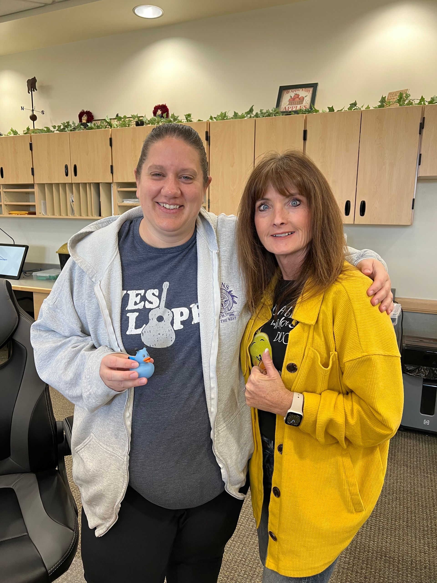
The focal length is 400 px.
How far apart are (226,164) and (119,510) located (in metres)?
2.78

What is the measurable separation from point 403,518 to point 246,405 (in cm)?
153

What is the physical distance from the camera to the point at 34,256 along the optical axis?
4.67 m

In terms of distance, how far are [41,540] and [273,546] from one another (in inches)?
28.2

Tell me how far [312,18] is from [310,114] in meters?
0.92

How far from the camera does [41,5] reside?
339cm

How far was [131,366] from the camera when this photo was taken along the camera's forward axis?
3.08ft

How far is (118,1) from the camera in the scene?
3.20 m

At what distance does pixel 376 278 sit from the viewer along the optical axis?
1057 millimetres

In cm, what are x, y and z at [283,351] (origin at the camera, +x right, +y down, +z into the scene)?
(18, 16, 109)

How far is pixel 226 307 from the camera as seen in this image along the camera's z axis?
3.72ft

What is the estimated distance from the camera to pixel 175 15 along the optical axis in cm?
348

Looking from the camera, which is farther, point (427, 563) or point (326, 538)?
point (427, 563)

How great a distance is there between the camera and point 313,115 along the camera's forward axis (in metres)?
3.01

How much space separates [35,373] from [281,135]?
98.8 inches

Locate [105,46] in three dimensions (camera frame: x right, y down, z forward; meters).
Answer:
(-1.13, -2.45, 4.00)

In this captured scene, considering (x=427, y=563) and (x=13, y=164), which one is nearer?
(x=427, y=563)

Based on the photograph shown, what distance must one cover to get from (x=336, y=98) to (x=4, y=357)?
3.07m

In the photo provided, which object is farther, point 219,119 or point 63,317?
point 219,119

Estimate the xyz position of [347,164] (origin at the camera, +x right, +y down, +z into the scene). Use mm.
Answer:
(963, -949, 2992)

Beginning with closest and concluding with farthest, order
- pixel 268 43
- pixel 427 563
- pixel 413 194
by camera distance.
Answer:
pixel 427 563, pixel 413 194, pixel 268 43

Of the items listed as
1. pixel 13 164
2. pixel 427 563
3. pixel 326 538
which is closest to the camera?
pixel 326 538

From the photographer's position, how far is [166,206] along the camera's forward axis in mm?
1104
